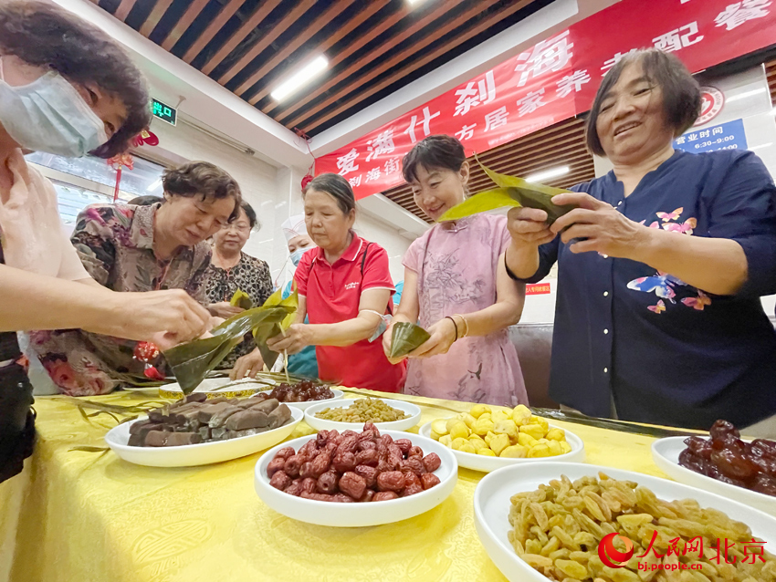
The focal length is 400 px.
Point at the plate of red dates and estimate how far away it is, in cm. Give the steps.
Position in the image: (356, 477)
Endpoints: (254, 481), (456, 473)
Span in the image = sqrt((456 - 254)^2 + (481 - 473)^2) = 202 px
Real span: about 23.3 cm
Depth = focal length * real span / span in the image = 400 * 23.3 / 202 = 46.1 cm
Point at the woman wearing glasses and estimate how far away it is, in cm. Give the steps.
Position in the image: (235, 278)
Endpoints: (241, 203), (241, 377)
Span in the image = 377 - 203 = 174 px
Real span: about 73.4 cm
Depth = focal length * real span / span in the image = 400 * 73.4 / 174 = 168.7 cm
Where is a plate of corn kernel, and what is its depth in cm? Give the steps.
Position in the image: (502, 437)
Endpoints: (420, 431), (582, 444)
Span in the image = sqrt((582 - 420)^2 + (444 - 431)^2) = 163 px
Real span: about 23.2 cm
Depth = focal length * real span / span in the image = 400 * 23.2 / 163 = 56.9 cm
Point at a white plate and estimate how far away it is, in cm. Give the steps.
Position in the image: (360, 509)
Endpoints: (261, 498), (455, 483)
Span in the image = sqrt((455 - 261)^2 + (498 - 483)^2) = 195 px
Real span: about 20.0 cm
Depth = focal length * real span / span in the image = 400 * 20.0 / 195 = 41.0 cm
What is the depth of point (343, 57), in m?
1.99
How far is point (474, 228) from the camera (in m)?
1.12
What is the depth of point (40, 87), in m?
0.73
